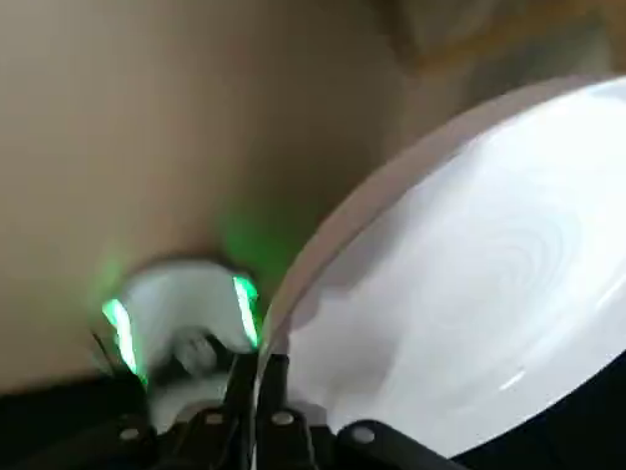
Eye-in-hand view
From the viewpoint of this photo, the spot at pixel 299,370 is 168 millimetres away.
From the look of it, the spot at pixel 604,352 is 217 millimetres from the camera.
Looking through the camera, the spot at pixel 39,57 is about 337 millimetres away.
The distance between the lens and the spot at pixel 515,56 is 498 millimetres.
The z-distance from the camera to the spot at pixel 24,428 is 643 millimetres.
The spot at pixel 21,222 appears at a camera distance of 448 millimetres.
